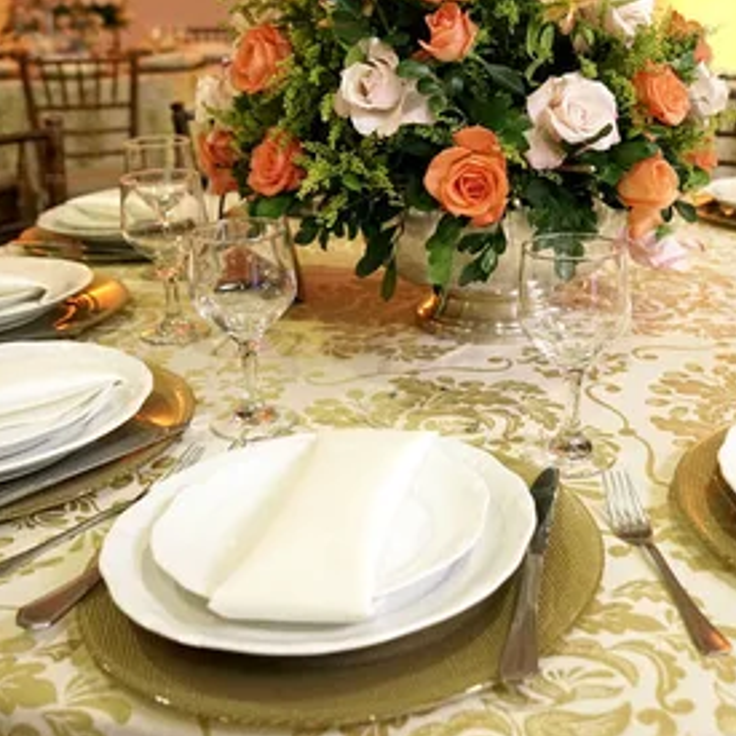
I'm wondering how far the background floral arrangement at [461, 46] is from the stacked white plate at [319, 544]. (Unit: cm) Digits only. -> 47.7
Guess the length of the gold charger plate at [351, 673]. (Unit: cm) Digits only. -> 27.9
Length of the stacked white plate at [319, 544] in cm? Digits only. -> 26.9
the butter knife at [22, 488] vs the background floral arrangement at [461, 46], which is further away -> background floral arrangement
